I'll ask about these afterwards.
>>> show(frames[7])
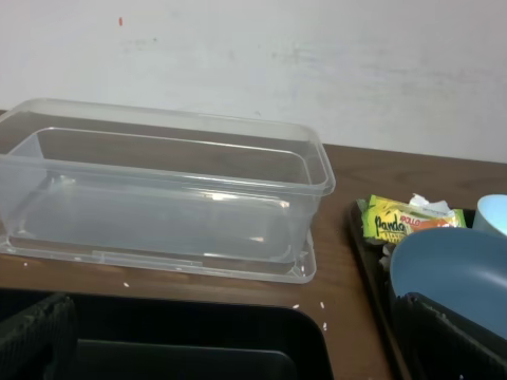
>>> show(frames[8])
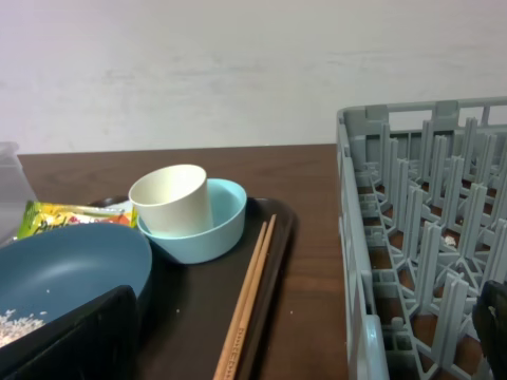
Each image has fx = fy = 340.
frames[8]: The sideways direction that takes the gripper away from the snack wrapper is right.
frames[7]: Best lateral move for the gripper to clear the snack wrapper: left.
